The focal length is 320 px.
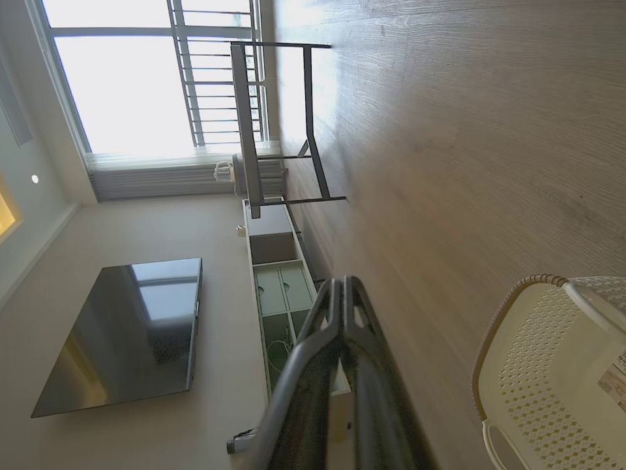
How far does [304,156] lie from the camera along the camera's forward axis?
211.2 cm

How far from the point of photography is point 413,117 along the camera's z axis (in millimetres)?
870

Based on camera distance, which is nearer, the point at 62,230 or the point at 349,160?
the point at 349,160

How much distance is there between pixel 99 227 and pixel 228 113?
171.2cm

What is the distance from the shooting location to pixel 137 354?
1.838 m

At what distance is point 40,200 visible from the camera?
10.243 ft

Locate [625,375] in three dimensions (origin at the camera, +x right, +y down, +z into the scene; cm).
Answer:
(41.3, 18.7, 38.4)

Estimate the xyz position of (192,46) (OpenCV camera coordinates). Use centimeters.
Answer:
(-117.2, -185.5, 323.3)

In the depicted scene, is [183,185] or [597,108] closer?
[597,108]

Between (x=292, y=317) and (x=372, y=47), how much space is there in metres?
1.331

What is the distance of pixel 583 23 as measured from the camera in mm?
400

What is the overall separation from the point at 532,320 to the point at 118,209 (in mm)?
3829

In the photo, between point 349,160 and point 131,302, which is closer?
point 349,160

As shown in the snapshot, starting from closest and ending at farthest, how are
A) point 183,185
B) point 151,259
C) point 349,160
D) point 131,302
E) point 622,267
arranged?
1. point 622,267
2. point 349,160
3. point 131,302
4. point 151,259
5. point 183,185

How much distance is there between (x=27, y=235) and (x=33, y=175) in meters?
0.585

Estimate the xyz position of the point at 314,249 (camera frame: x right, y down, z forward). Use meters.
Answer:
(0.020, 0.112, 2.456)

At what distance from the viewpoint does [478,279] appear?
0.682 metres

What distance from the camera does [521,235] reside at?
1.804ft

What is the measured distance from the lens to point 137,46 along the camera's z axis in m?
3.160

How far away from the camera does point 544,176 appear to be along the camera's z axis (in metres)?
0.490

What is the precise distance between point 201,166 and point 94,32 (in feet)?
4.874

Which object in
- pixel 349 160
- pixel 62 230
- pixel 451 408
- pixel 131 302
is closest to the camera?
pixel 451 408

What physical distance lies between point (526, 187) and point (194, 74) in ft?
11.781
